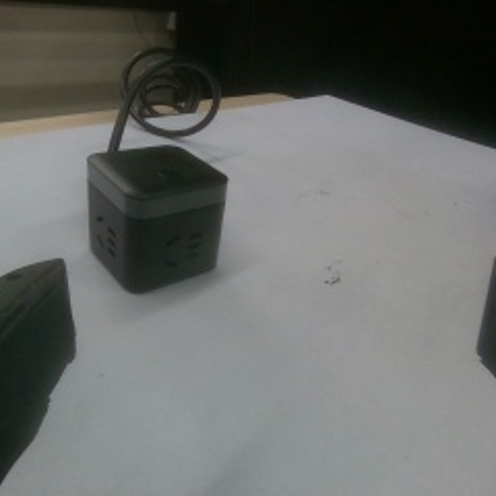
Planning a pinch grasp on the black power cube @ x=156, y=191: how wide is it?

Around 2.8 inches

